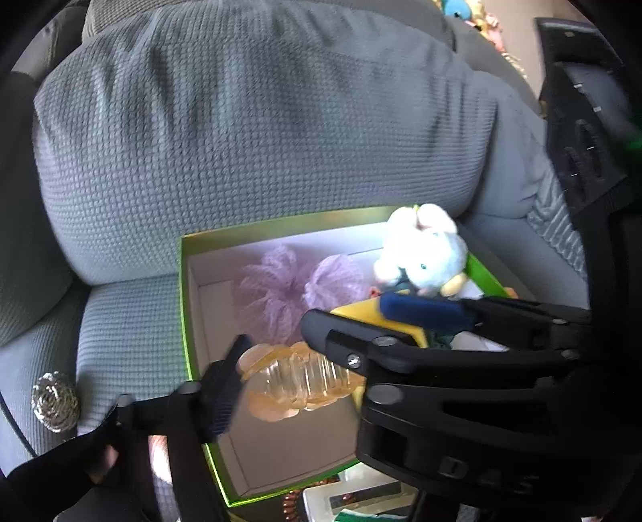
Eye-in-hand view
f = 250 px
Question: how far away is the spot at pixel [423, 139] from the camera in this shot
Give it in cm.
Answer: 24.1

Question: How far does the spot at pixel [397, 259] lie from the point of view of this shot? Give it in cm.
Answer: 24.3

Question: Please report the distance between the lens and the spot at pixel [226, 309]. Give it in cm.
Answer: 22.3

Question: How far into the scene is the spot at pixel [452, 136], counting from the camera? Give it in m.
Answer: 0.260

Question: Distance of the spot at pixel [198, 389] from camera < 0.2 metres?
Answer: Yes.

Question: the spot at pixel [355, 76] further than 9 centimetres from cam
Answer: Yes.

